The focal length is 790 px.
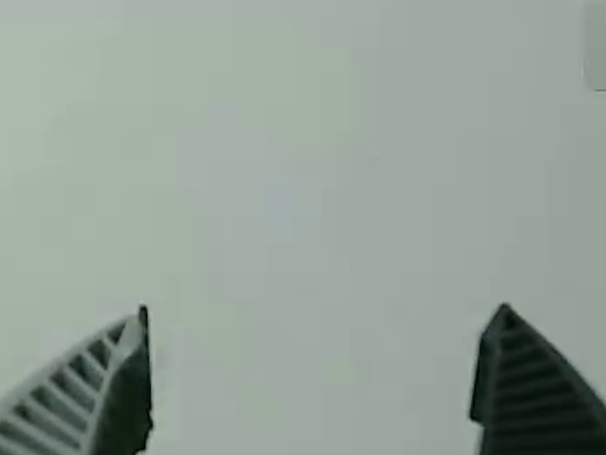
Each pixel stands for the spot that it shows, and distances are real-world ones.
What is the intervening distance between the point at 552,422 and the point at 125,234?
0.476 meters

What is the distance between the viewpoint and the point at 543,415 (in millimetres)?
104

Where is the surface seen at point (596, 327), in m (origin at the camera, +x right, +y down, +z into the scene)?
(0.189, 0.064, 0.537)

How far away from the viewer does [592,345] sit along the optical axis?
0.538m

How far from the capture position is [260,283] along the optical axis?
546 millimetres

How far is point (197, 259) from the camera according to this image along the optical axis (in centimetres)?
54.9

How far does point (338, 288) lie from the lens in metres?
0.543

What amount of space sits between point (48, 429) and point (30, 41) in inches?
19.74

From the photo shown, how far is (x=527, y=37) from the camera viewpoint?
0.528m

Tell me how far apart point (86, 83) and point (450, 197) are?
0.862 ft

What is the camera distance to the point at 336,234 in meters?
0.543

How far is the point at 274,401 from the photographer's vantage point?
0.554 meters

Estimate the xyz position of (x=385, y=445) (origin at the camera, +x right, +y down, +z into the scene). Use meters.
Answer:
(0.055, 0.148, 0.554)

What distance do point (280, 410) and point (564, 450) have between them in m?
0.470

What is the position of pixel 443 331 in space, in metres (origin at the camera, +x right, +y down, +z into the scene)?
(0.093, 0.069, 0.541)

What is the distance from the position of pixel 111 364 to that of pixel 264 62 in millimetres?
448

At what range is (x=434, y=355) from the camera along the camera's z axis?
0.543 meters

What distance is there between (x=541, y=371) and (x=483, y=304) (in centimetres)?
44.0
